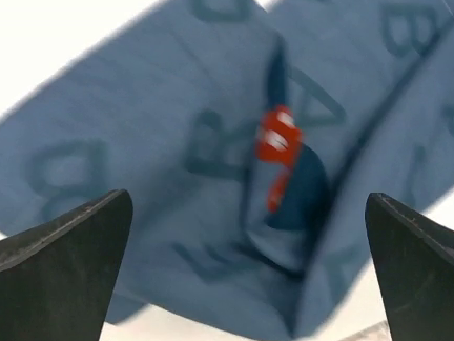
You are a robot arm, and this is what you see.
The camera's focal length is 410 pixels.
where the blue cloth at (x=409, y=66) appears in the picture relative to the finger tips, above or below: above
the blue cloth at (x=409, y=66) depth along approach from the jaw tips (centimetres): 19.4
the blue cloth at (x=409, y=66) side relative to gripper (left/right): right
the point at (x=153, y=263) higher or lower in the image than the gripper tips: lower
